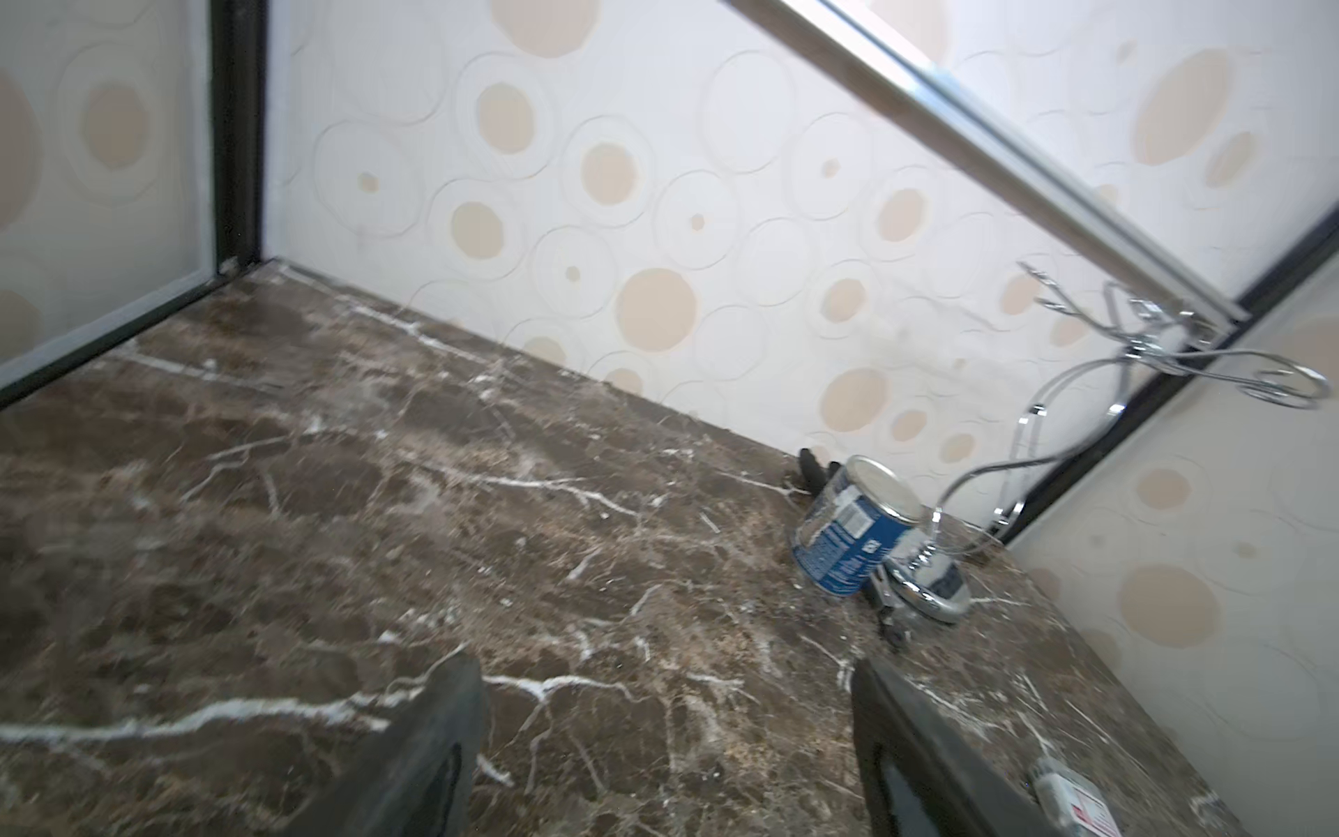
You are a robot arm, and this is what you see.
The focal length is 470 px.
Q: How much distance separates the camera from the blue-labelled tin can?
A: ~439 millimetres
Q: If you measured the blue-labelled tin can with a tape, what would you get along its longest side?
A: ~128 millimetres
